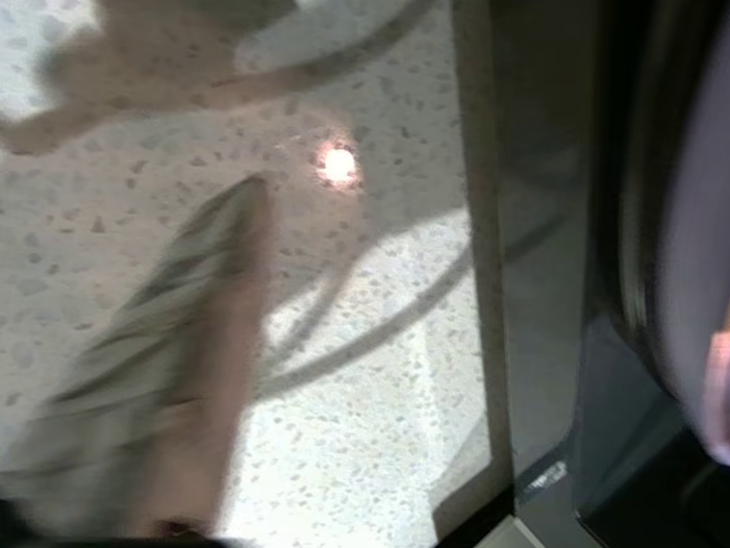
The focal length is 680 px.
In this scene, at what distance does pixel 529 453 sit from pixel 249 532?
93 millimetres

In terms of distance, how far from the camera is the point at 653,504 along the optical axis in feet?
0.722

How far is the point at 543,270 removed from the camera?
0.167 m

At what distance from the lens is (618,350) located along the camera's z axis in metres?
0.172

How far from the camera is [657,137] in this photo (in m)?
0.106

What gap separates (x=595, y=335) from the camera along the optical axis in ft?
0.527

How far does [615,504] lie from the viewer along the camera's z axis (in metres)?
0.221

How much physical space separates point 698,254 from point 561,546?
0.164 m

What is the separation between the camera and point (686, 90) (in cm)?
9.9

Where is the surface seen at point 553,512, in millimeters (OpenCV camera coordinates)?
(65, 81, 232)

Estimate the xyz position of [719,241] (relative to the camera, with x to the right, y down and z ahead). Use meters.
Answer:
(0.060, -0.006, 0.110)

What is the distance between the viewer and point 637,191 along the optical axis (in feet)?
0.378

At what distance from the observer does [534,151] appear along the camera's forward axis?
0.149m

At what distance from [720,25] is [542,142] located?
5.5cm

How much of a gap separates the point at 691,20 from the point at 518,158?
2.66 inches

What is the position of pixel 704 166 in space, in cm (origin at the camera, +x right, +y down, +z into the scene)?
(5.5, -1.7, 10.4)
